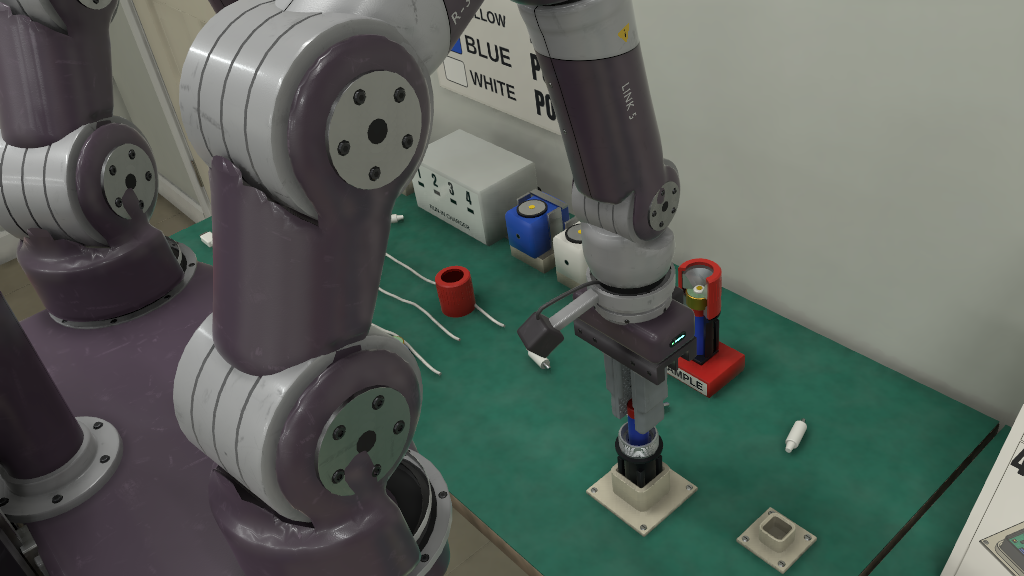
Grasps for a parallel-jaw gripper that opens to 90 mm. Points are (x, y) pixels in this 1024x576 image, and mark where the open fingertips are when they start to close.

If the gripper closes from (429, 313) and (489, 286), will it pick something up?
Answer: Yes

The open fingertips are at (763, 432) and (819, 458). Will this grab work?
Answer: Yes

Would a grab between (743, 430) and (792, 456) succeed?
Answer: No

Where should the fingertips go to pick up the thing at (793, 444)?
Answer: [[779, 429], [813, 443]]

